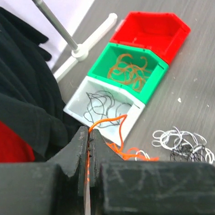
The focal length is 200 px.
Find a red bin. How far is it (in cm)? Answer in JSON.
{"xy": [177, 44], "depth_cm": 52.2}
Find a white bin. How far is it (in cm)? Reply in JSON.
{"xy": [75, 99], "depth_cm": 55.6}
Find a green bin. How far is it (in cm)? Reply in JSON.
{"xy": [155, 83], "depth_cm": 50.0}
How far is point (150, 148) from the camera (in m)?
0.47
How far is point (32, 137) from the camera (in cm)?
29.7
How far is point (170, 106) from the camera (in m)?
0.49
